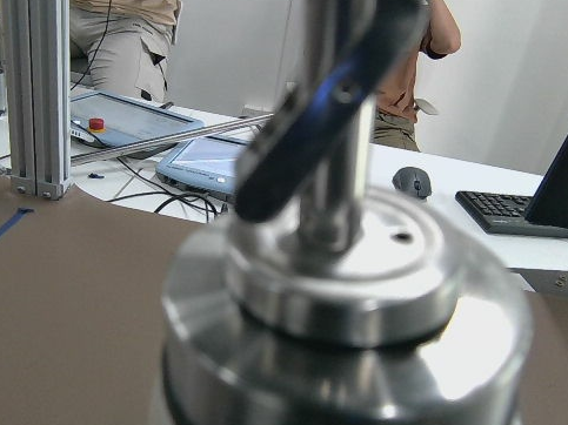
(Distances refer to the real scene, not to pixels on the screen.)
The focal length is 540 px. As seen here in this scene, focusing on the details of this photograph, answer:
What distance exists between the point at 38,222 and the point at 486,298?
55.2 centimetres

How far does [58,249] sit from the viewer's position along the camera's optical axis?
1.859 feet

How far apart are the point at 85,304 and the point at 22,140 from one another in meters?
0.228

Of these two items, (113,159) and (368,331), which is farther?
(113,159)

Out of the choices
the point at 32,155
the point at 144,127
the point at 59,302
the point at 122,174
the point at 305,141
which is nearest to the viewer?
the point at 305,141

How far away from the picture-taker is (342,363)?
146mm

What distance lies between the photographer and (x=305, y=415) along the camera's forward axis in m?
0.141

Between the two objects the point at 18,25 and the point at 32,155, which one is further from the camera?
the point at 32,155

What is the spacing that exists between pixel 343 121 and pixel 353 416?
0.075 m

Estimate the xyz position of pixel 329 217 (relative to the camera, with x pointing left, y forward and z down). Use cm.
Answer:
(-1.3, 15.3, 0.1)

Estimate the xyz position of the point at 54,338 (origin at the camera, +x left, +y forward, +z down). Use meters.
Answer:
(0.196, 0.460, 0.108)

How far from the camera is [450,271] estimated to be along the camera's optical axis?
156mm

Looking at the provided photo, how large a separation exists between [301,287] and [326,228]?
0.019m

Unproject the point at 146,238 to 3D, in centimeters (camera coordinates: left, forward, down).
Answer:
(15.6, 61.2, 3.0)

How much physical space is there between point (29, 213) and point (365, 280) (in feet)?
1.845

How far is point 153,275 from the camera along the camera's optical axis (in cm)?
55.8

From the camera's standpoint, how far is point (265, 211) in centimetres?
14.9

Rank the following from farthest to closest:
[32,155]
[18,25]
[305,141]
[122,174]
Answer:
1. [122,174]
2. [32,155]
3. [18,25]
4. [305,141]

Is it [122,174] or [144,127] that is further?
[144,127]

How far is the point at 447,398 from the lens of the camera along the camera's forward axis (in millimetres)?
143

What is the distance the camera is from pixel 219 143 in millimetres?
1078

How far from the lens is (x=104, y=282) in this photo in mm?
535

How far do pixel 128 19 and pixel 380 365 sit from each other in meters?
1.591
